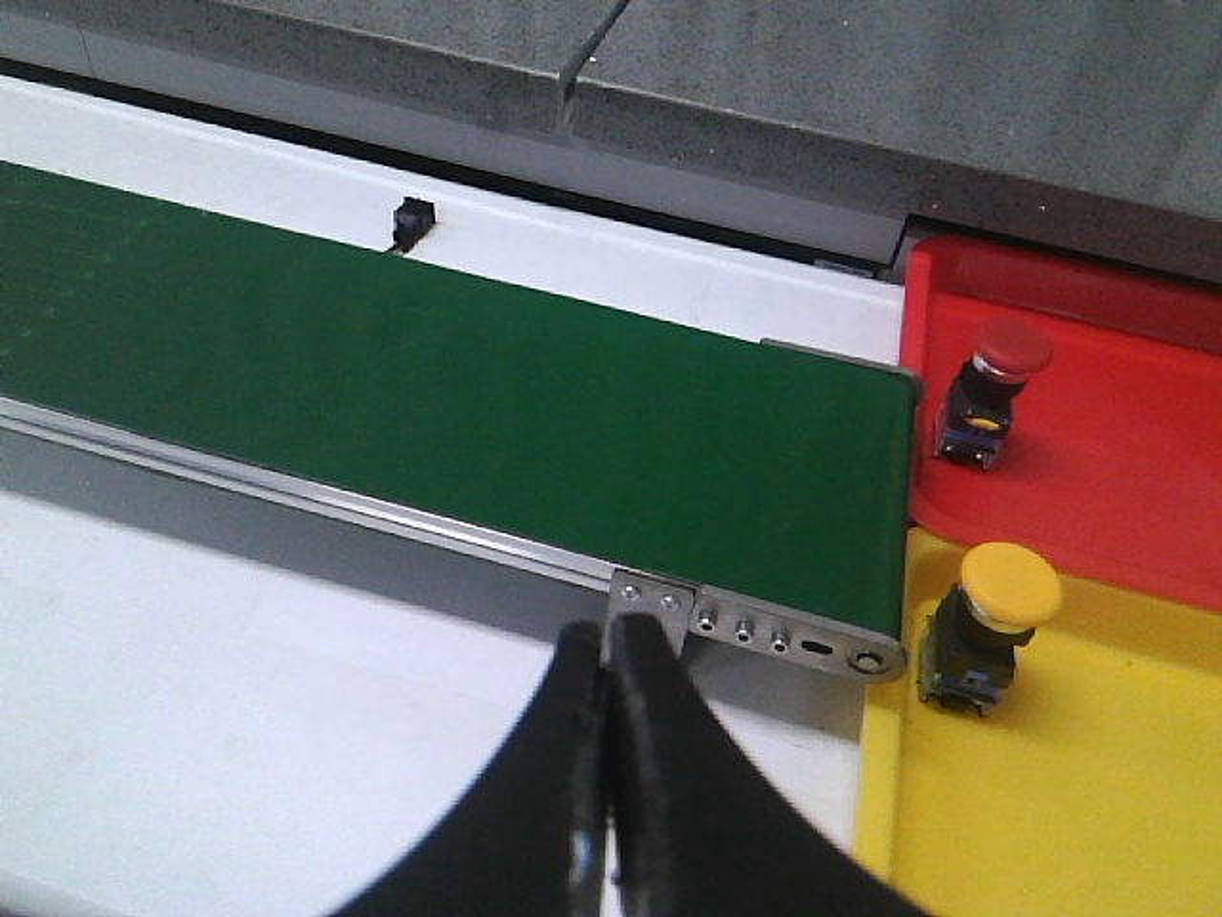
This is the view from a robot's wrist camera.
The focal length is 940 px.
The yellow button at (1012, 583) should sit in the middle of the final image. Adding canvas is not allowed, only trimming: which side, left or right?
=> left
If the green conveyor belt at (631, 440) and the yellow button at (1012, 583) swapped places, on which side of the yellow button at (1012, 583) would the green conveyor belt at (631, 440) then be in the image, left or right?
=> right
